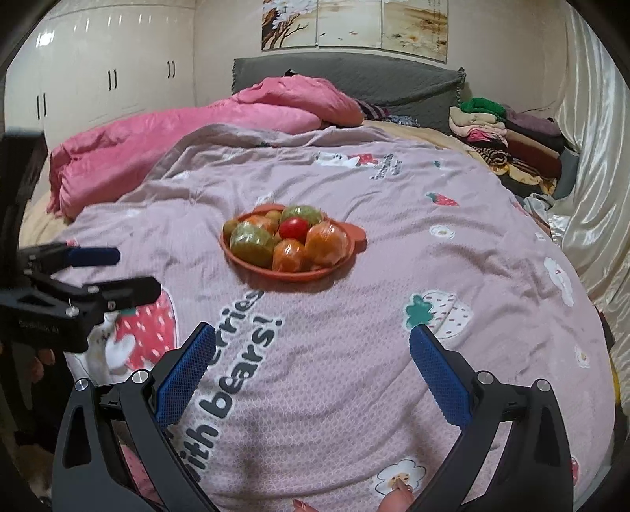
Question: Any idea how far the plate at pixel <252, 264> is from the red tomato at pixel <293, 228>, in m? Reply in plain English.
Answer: approx 0.056 m

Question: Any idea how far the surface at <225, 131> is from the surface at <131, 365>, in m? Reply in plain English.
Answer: approx 0.527 m

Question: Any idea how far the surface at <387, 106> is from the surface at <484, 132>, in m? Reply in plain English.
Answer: approx 0.841 m

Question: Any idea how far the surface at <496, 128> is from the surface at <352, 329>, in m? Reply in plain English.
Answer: approx 1.738 m

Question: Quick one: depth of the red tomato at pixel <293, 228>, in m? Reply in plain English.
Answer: Around 0.249 m.

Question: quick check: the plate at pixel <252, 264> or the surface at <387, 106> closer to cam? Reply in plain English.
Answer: The closer one is the plate at pixel <252, 264>.

